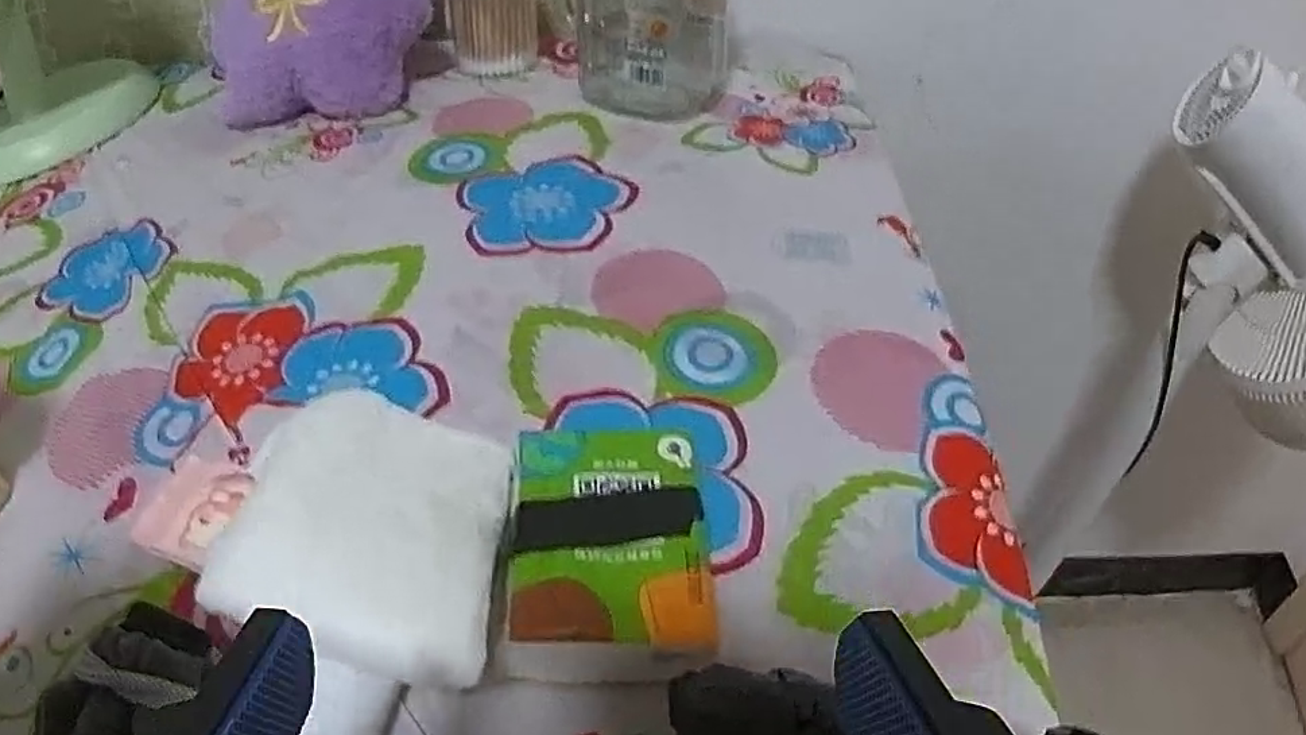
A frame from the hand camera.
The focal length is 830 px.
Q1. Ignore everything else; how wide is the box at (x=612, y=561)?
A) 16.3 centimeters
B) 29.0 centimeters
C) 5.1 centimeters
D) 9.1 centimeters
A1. C

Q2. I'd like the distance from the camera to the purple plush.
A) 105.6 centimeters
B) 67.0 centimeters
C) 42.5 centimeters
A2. C

